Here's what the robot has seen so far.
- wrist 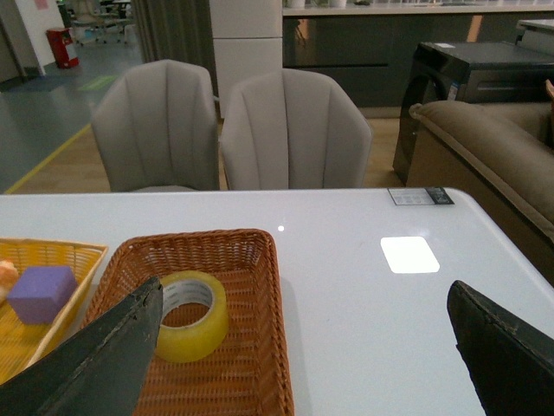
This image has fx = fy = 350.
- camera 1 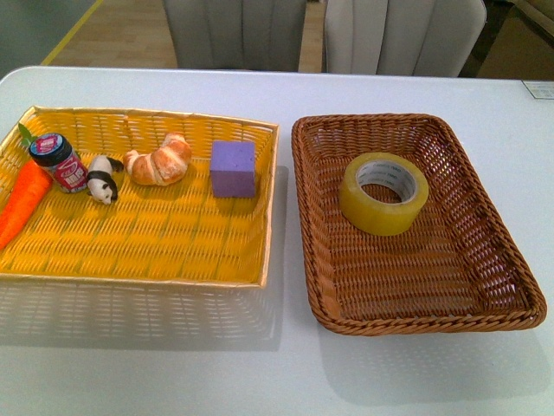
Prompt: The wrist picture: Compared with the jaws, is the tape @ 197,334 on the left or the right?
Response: Left.

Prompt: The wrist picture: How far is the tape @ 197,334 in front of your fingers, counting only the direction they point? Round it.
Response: Around 21 cm.

